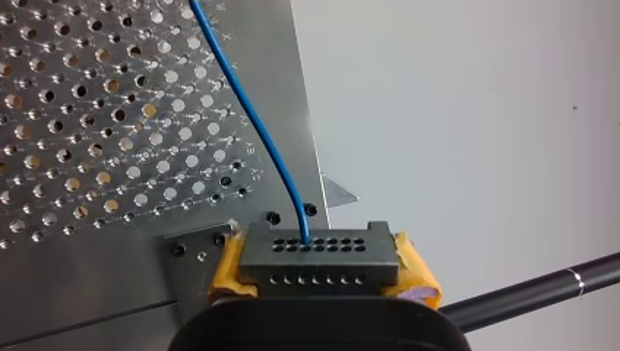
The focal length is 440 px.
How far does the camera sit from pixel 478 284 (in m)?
0.44

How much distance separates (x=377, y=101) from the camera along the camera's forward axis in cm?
37.9

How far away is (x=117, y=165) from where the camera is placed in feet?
1.00

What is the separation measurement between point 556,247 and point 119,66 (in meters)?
0.44

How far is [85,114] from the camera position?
296mm

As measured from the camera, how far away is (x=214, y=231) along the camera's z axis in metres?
0.32

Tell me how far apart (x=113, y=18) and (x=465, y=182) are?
31.9 cm

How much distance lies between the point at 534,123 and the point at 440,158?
10.1 cm

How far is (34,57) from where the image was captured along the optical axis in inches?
11.15

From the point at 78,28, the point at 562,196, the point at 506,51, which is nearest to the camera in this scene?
the point at 78,28

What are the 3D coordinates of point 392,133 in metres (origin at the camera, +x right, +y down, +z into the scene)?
(0.071, -0.048, 0.388)

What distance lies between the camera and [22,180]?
11.52 inches

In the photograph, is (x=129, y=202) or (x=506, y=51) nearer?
(x=129, y=202)

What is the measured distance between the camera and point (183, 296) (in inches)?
12.83

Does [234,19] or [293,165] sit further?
[293,165]

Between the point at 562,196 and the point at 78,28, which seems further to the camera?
the point at 562,196

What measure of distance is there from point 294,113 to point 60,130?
160 mm

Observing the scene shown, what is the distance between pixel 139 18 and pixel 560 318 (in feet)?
1.55

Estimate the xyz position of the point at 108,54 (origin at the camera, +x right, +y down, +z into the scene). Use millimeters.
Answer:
(-135, -88, 294)

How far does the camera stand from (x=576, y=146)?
1.434 ft

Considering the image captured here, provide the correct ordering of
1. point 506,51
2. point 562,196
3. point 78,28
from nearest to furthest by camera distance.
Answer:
point 78,28, point 506,51, point 562,196

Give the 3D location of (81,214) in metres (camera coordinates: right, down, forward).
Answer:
(-0.159, 0.018, 0.304)

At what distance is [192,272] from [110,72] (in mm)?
150
